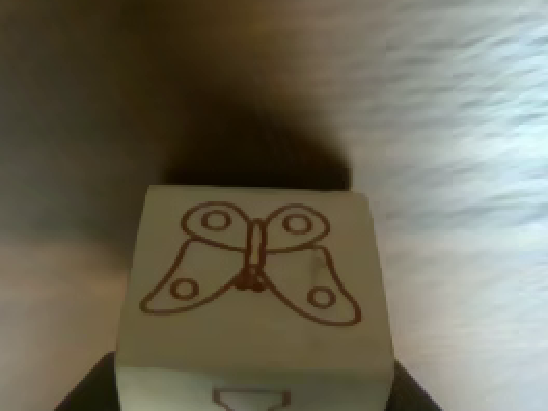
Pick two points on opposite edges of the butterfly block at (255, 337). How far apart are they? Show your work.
True span ≈ 3.1 cm
Opposite edges: (122, 333), (391, 342)
Span in pixels = √((391 - 122)² + (342 - 333)²) = 269 px
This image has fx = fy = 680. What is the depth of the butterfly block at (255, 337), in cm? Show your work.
Distance from the camera = focal length × true span / span in pixels = 680 × 3.1 / 269 = 7.8 cm
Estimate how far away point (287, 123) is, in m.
0.094
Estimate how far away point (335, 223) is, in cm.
9.1
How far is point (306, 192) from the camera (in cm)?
9.6
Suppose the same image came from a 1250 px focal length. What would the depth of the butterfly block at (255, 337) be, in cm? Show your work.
Distance from the camera = focal length × true span / span in pixels = 1250 × 3.1 / 269 = 14.4 cm
